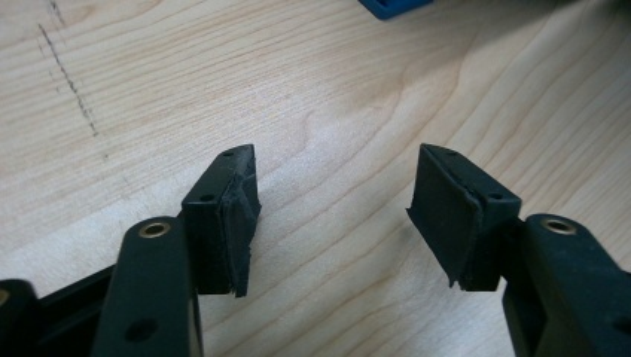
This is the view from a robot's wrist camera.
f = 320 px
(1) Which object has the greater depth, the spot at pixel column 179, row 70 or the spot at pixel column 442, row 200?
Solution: spot at pixel column 179, row 70
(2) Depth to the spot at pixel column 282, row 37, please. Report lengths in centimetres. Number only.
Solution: 14.9
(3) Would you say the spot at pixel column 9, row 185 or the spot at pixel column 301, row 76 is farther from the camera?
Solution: spot at pixel column 301, row 76
